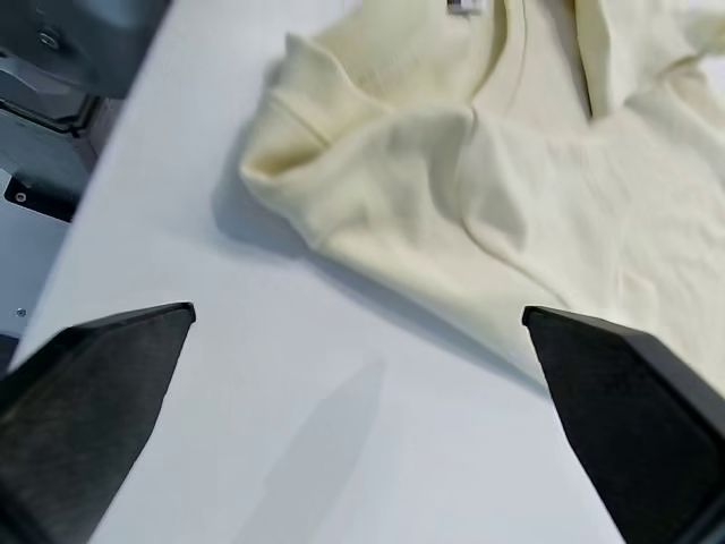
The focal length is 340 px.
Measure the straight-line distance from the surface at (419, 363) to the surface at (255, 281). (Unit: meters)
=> 0.087 m.
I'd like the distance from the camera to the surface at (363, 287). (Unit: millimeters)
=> 155 mm.
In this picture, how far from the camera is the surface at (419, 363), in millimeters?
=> 170 mm.
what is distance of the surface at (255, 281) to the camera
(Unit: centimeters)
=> 13.9 cm.
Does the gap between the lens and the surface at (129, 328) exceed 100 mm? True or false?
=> False.
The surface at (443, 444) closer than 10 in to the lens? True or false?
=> True.
